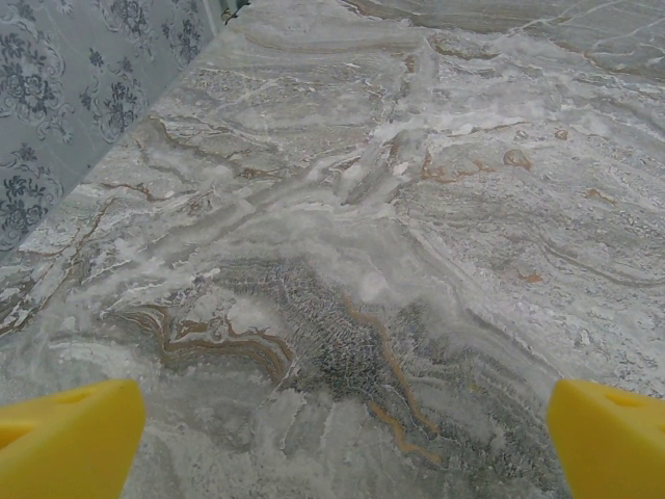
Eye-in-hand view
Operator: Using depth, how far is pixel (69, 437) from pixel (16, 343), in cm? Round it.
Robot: 14 cm
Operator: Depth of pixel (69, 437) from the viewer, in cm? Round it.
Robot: 7 cm
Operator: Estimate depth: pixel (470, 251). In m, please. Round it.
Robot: 0.18 m
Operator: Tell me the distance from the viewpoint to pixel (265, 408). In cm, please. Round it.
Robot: 15 cm
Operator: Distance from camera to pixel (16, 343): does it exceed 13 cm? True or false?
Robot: true
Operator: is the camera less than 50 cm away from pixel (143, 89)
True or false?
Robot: true
